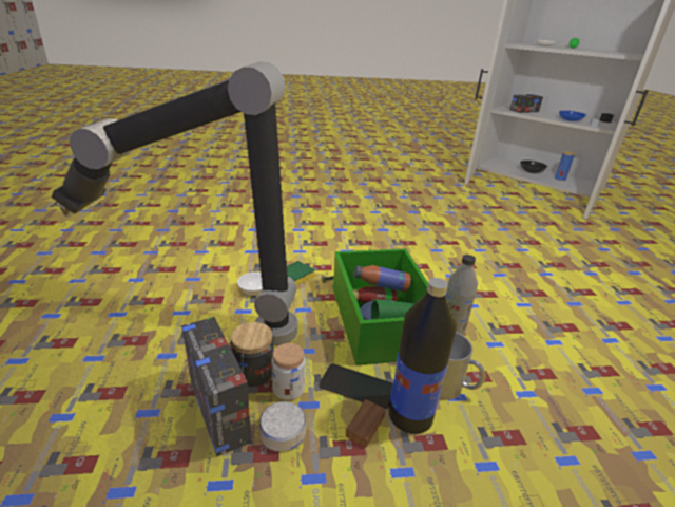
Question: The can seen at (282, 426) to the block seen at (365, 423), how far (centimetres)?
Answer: 15.3 centimeters

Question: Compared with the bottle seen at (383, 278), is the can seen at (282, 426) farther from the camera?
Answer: No

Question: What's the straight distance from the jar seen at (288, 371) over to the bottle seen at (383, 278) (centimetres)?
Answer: 36.9 centimeters

